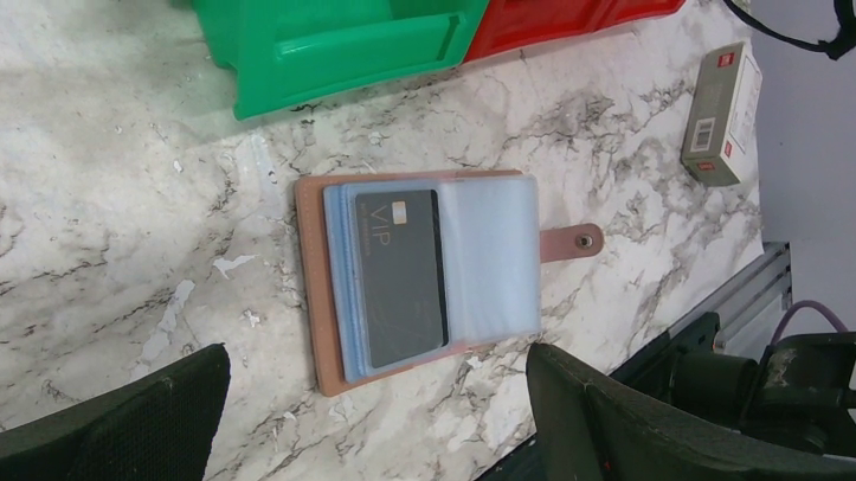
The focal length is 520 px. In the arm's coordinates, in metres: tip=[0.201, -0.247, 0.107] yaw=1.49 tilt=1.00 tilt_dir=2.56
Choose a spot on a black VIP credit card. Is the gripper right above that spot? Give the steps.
Black VIP credit card: at (396, 213)
Spot straight below the gripper: (248, 324)
Offset right in the image ≈ 0.072 m
Offset up in the image ≈ 0.052 m
Image right, in the arm's axes = (cos(yaw), sin(yaw)) = (cos(1.49), sin(1.49)) = (0.081, 0.997)
Image up, in the arm's axes = (-sin(yaw), cos(yaw)) = (-0.997, 0.081)
Move = offset right × image right + offset up × image up = 0.072 × (0.081, 0.997) + 0.052 × (-0.997, 0.081) = (-0.046, 0.076) m
Goal = tip + move = (0.201, -0.247) + (-0.046, 0.076) = (0.155, -0.171) m
Distance to move = √((-0.046)² + 0.076²) = 0.089 m
Lined up (within 0.02 m)? 0.089 ≥ 0.02, so no
